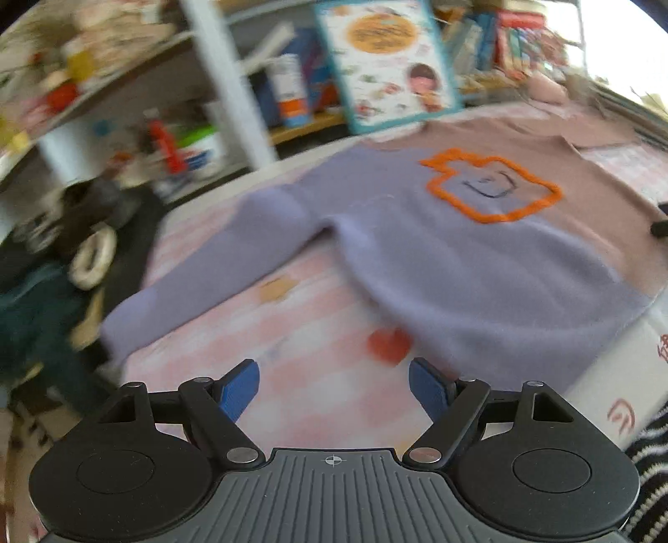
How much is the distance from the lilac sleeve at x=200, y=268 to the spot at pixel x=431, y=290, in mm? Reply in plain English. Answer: As the crow flies, the lilac sleeve at x=200, y=268 to the spot at pixel x=431, y=290 is 260 millimetres.
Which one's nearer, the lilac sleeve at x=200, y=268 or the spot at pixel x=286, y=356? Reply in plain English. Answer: For the lilac sleeve at x=200, y=268 versus the spot at pixel x=286, y=356, closer to the camera is the spot at pixel x=286, y=356.
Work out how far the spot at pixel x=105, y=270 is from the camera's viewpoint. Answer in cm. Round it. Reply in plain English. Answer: From where the picture was taken, the spot at pixel x=105, y=270 is about 36 centimetres away.
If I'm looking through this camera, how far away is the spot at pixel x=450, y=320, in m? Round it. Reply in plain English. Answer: The spot at pixel x=450, y=320 is at a depth of 0.21 metres.
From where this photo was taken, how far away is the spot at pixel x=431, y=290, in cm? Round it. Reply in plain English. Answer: From the lens, the spot at pixel x=431, y=290 is about 23 centimetres away.
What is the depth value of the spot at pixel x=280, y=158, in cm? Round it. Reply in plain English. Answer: The estimated depth of the spot at pixel x=280, y=158 from the camera is 56 centimetres.
